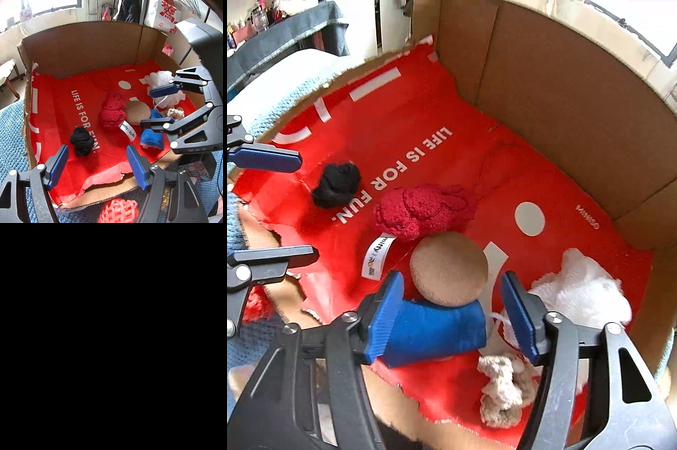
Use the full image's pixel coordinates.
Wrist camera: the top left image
check: width of the black yarn ball located at [82, 143] < 3 inches?
Answer:
yep
Which of the black yarn ball located at [82, 143] and the cardboard box located at [83, 51] is at the front, depth-wise?
Answer:
Weighing the black yarn ball located at [82, 143] against the cardboard box located at [83, 51] for camera distance, the nearer is the black yarn ball.
